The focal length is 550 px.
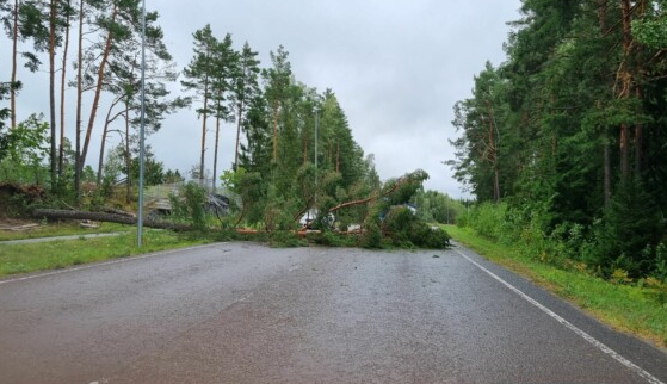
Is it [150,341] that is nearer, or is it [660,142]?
[150,341]

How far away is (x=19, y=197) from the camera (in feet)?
98.2

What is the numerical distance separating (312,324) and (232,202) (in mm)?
19313

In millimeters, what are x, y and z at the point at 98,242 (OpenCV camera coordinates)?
(-9492, 2049, 22420)

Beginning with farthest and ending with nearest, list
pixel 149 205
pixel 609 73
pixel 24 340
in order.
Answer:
1. pixel 149 205
2. pixel 609 73
3. pixel 24 340

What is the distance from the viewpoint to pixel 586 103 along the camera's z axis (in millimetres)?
24494

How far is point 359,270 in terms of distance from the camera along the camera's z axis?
48.8ft

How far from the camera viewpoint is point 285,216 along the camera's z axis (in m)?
24.7

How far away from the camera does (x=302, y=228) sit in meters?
25.4

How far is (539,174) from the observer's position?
1257 inches

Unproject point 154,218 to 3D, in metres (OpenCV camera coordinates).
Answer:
(-8.80, 1.32, 27.27)

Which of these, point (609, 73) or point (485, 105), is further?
point (485, 105)

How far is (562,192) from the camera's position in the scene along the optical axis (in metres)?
30.0

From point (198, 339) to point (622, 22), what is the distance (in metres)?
20.0

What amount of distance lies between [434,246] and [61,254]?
14608 mm

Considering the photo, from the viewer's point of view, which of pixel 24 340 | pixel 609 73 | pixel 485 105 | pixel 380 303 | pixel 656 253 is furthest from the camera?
pixel 485 105

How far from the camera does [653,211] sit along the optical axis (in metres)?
20.4

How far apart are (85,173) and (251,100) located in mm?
23711

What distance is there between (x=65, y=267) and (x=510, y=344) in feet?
38.5

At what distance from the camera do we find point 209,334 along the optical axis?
7013 mm

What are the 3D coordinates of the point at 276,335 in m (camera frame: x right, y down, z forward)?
(-0.73, 1.84, 7.06)

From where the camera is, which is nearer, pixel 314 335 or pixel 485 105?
pixel 314 335

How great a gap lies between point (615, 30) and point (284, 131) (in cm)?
4511
